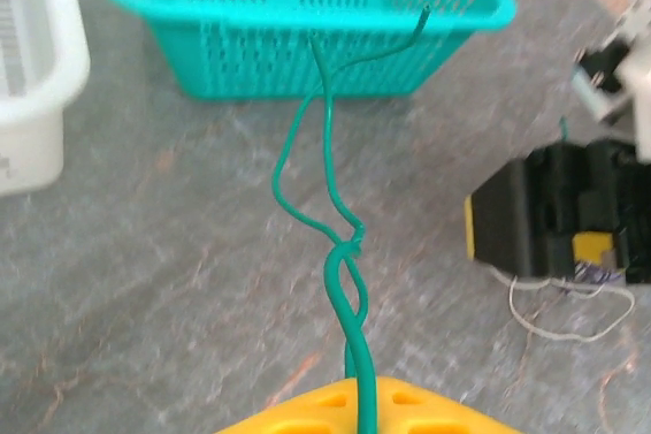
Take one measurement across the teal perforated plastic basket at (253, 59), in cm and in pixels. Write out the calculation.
Physical size ≈ 22.2 cm
Edge pixels: (150, 27), (504, 27)
Size in the image = 504 − 150 = 354 px
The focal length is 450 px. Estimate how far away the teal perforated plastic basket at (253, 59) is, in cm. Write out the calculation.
Distance = focal length × physical size / size in the image = 450 × 22.2 / 354 = 28.2 cm
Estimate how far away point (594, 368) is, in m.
0.315
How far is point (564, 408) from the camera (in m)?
0.296
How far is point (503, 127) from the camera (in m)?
0.410
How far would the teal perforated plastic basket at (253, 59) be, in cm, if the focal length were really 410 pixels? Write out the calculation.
Distance = focal length × physical size / size in the image = 410 × 22.2 / 354 = 25.7 cm
